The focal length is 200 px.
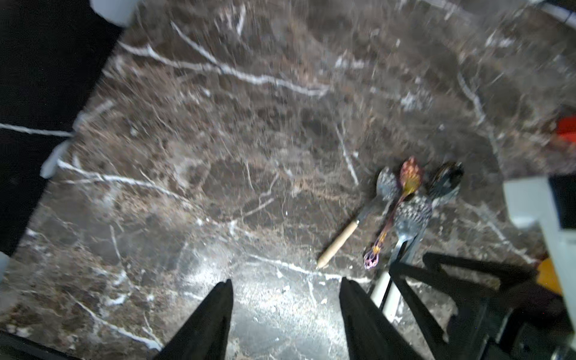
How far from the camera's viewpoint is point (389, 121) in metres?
0.298

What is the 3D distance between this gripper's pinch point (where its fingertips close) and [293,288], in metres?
0.202

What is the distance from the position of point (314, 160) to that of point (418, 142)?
6.32 inches

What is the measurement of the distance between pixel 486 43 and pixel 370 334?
0.460 meters

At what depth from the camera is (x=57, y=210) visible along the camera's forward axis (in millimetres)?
251

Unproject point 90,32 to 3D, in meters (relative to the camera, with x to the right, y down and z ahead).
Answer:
(-0.245, -0.171, 0.257)

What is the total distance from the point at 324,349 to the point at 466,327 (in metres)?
0.201

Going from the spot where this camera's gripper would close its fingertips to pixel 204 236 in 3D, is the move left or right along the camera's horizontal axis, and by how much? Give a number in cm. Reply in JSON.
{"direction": "left", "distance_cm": 10.3}

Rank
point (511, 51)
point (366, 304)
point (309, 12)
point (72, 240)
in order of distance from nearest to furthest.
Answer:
point (366, 304), point (72, 240), point (309, 12), point (511, 51)

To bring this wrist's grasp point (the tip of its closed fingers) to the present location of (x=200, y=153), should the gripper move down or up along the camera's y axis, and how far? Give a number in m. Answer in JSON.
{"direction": "up", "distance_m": 0.077}

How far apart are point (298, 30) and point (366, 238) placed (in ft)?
0.972

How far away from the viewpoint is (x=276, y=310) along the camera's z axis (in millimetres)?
270

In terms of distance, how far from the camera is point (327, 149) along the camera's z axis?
0.942ft

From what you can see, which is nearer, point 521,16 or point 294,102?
point 294,102

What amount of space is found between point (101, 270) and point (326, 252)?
0.288 m

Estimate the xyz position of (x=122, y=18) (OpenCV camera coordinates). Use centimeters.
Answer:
(-21.5, -19.6, 27.0)

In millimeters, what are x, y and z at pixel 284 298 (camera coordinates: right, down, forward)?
(3, 156, 272)

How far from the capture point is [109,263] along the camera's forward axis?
25.3cm

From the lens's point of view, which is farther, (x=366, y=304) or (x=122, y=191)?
(x=122, y=191)

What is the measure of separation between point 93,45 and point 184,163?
18.7 centimetres

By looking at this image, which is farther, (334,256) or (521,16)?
(521,16)

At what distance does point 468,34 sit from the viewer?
1.041 ft

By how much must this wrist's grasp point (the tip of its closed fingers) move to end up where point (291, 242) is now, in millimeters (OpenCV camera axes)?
(12, 36, 181)

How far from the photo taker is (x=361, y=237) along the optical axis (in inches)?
11.25

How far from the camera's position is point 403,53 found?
1.002 ft

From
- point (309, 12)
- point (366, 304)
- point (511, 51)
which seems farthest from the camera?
point (511, 51)

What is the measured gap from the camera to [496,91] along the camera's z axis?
0.318m
